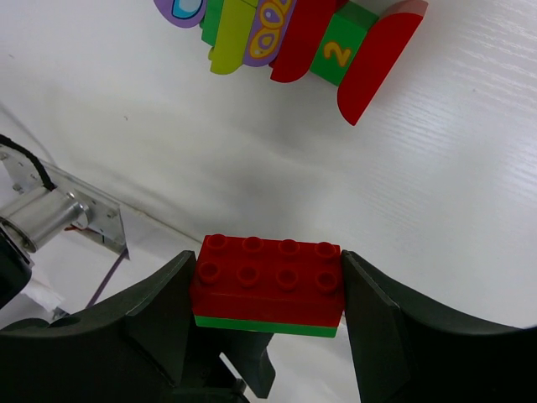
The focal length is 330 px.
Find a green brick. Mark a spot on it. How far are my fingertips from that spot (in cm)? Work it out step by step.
Where the fingertips would meet: at (268, 253), depth ≈ 14.9 cm
Green brick: at (351, 23), depth ≈ 15.9 cm
Forward = object depth - fingertip depth = 15.9 - 14.9 = 1.0 cm
Right of the fingertips ≈ 4.0 cm
Down from the fingertips ≈ -11.0 cm
Total distance = √(forward² + right² + down²) = √(1.0² + 4.0² + (-11.0)²) = 11.7 cm
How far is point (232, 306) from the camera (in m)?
0.14
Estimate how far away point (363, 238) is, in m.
0.29
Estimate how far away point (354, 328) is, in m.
0.12
